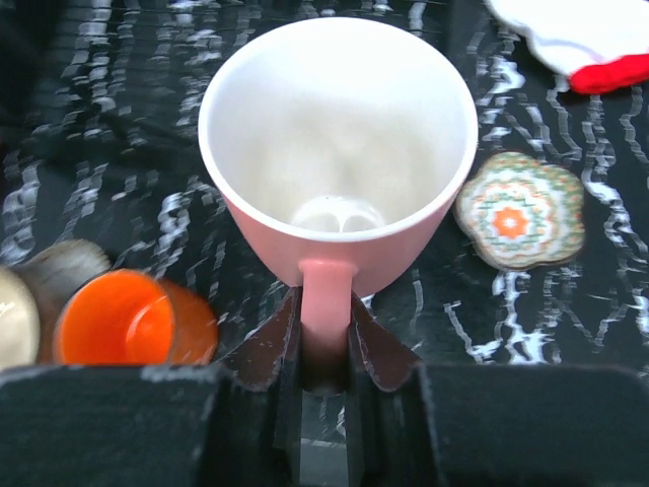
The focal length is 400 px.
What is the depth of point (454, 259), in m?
0.343
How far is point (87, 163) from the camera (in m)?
0.399
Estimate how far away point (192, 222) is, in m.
0.373
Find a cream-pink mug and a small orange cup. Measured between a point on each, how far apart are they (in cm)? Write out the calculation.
Cream-pink mug: at (339, 122), depth ≈ 15.9 cm
Small orange cup: at (127, 319), depth ≈ 33.3 cm
Offset in the image plane ≈ 20.7 cm
Depth offset = 33.3 - 15.9 = 17.4 cm
Straight-line distance = √(offset in the image plane² + depth offset²) = √(20.7² + 17.4²) = 27.0 cm
